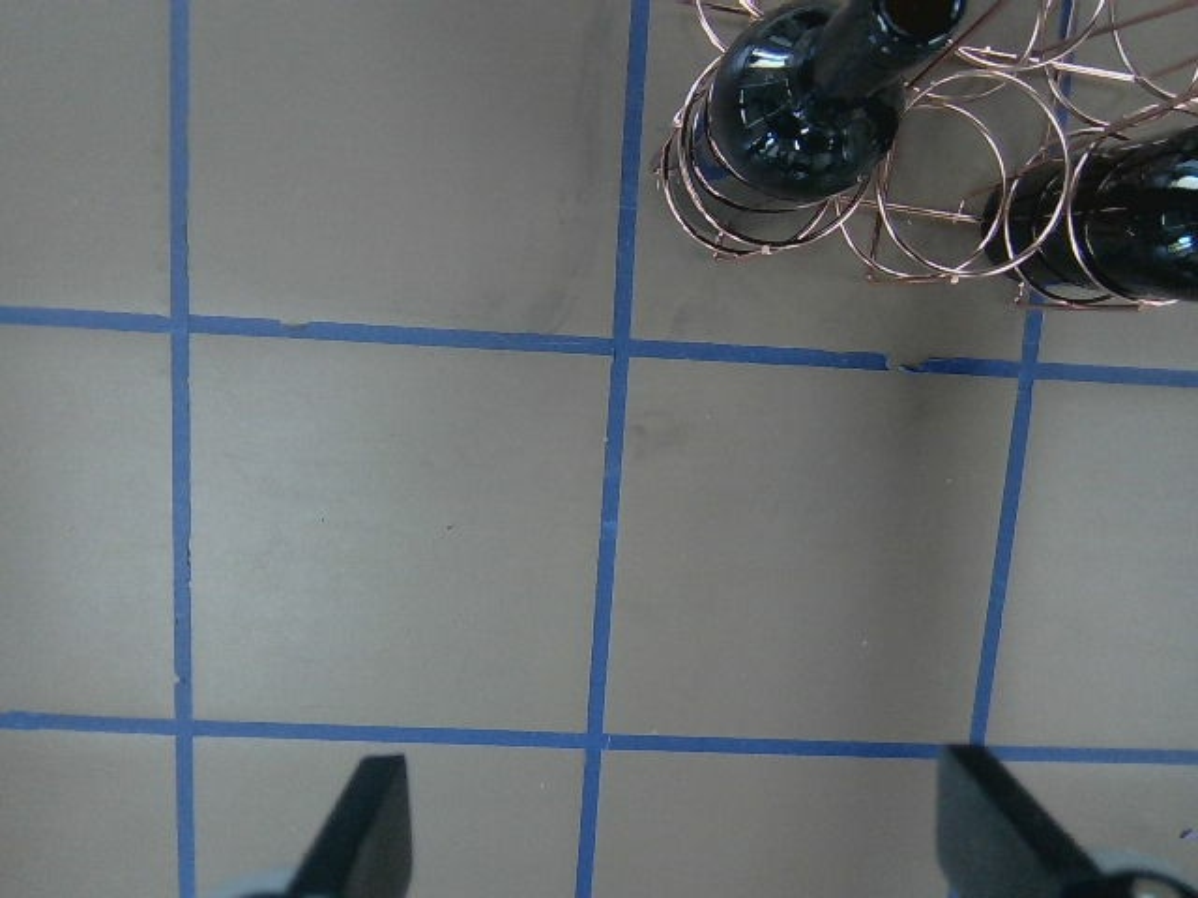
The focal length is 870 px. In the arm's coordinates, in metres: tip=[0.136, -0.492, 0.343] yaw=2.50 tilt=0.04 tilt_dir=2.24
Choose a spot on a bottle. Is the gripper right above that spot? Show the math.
Bottle: pixel (805, 101)
Going straight down, the gripper lands at: (605, 489)
Error right in the image ≈ 0.063 m
Error up in the image ≈ 0.161 m
Image right, in the arm's axes = (cos(yaw), sin(yaw)) = (cos(2.50), sin(2.50)) = (-0.801, 0.598)
Image up, in the arm's axes = (-sin(yaw), cos(yaw)) = (-0.598, -0.801)
Move = error right × image right + error up × image up = 0.063 × (-0.801, 0.598) + 0.161 × (-0.598, -0.801) = (-0.147, -0.091) m
Goal = tip + move = (0.136, -0.492) + (-0.147, -0.091) = (-0.011, -0.583) m
Length of the move = √((-0.147)² + (-0.091)²) = 0.173 m
Lined up (within 0.02 m)? 0.173 ≥ 0.02, so no
